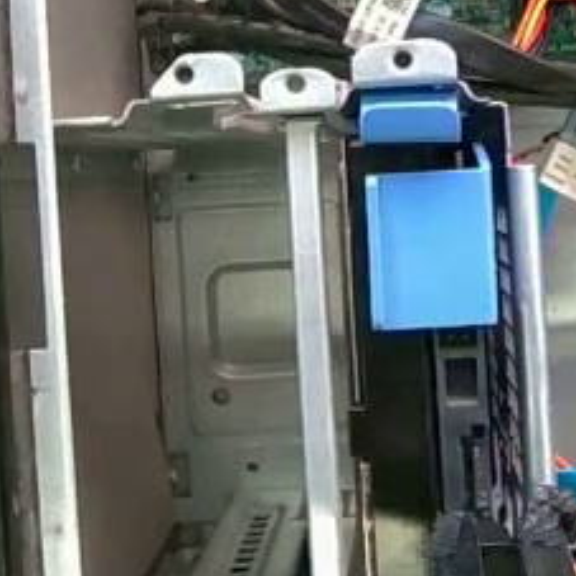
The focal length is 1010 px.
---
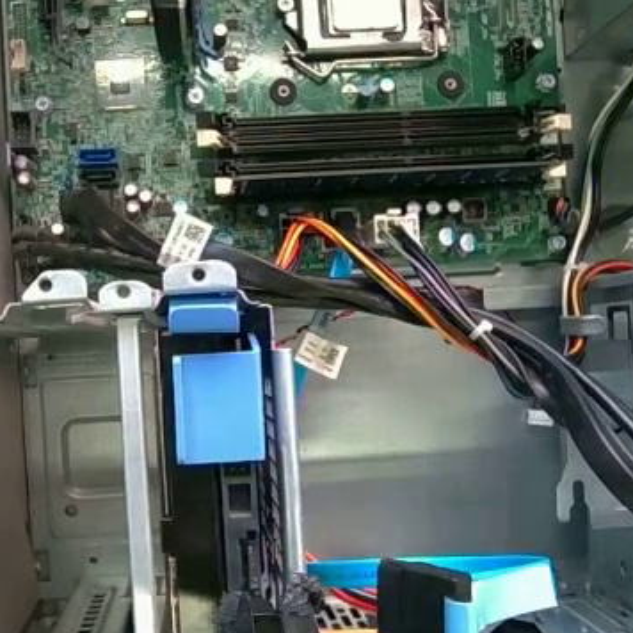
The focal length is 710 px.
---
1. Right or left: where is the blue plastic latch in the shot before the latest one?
right
